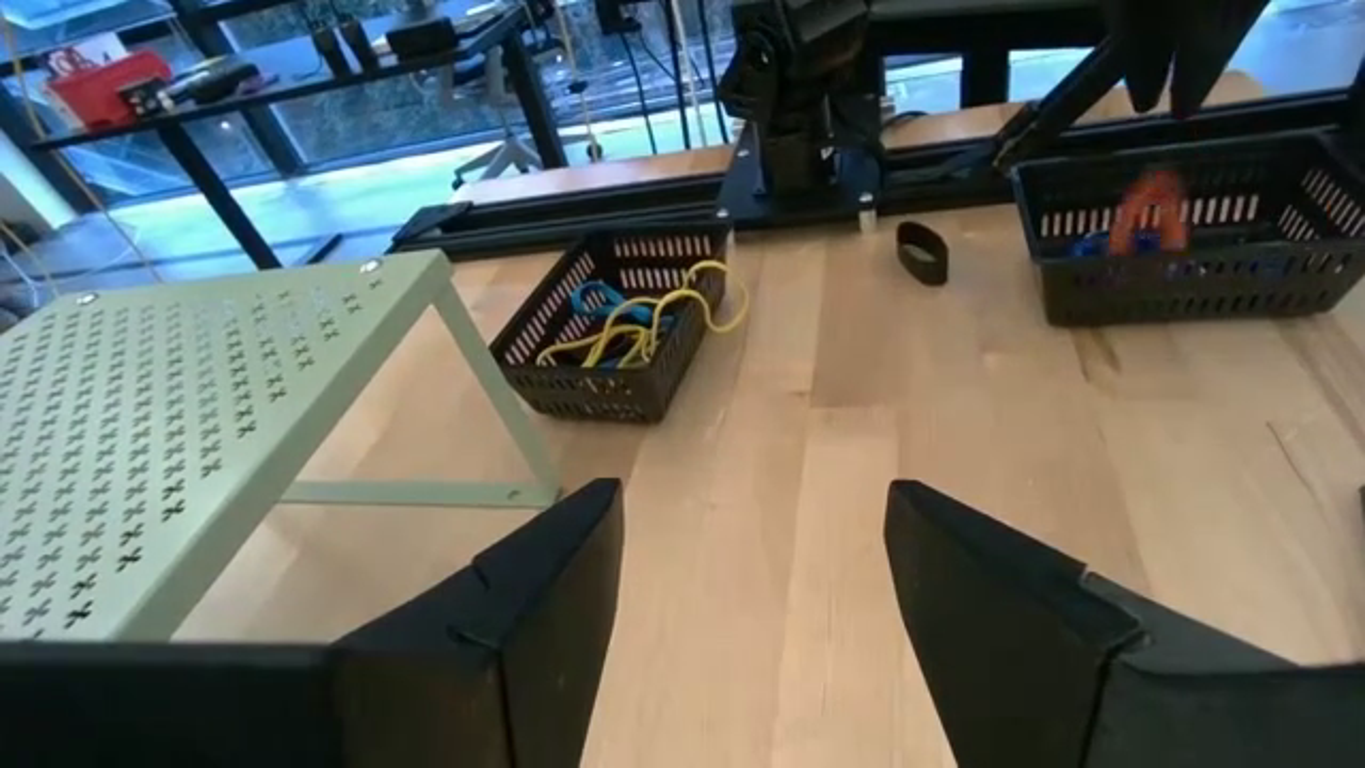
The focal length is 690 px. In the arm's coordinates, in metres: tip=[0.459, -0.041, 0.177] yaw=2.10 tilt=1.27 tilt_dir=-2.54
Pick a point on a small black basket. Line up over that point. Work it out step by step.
Small black basket: pixel (1272, 263)
Going straight down, the gripper lands: below the image
Offset right in the image ≈ 0.250 m
Offset up in the image ≈ 0.225 m
Image right, in the arm's axes = (cos(yaw), sin(yaw)) = (cos(2.10), sin(2.10)) = (-0.505, 0.863)
Image up, in the arm's axes = (-sin(yaw), cos(yaw)) = (-0.863, -0.505)
Move = offset right × image right + offset up × image up = 0.250 × (-0.505, 0.863) + 0.225 × (-0.863, -0.505) = (-0.320, 0.102) m
Target = tip + move = (0.459, -0.041) + (-0.320, 0.102) = (0.139, 0.061) m
Distance to move = √((-0.320)² + 0.102²) = 0.336 m
Lined up before moving (within 0.02 m)? 0.336 ≥ 0.02, so no
